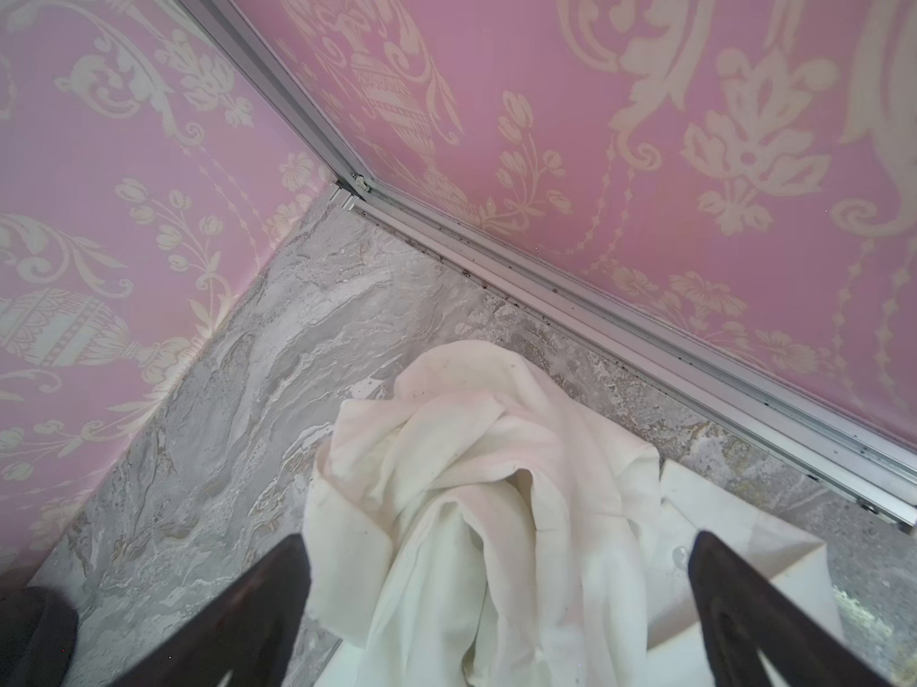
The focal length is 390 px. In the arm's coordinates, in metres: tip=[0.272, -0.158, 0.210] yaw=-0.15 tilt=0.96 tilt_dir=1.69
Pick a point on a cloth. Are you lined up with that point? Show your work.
Cloth: pixel (498, 535)
Going straight down, the gripper lands at: (561, 543)
Gap right in the picture ≈ -0.023 m
Gap up in the picture ≈ 0.003 m
Picture right, in the arm's axes = (cos(yaw), sin(yaw)) = (cos(-0.15), sin(-0.15)) = (0.989, -0.149)
Picture up, in the arm's axes = (-sin(yaw), cos(yaw)) = (0.149, 0.989)
Move = gap right × picture right + gap up × picture up = -0.023 × (0.989, -0.149) + 0.003 × (0.149, 0.989) = (-0.022, 0.006) m
New position = tip + move = (0.272, -0.158) + (-0.022, 0.006) = (0.250, -0.152) m
Distance to move = √((-0.022)² + 0.006²) = 0.023 m
Lined up (within 0.02 m)? 0.023 ≥ 0.02, so no
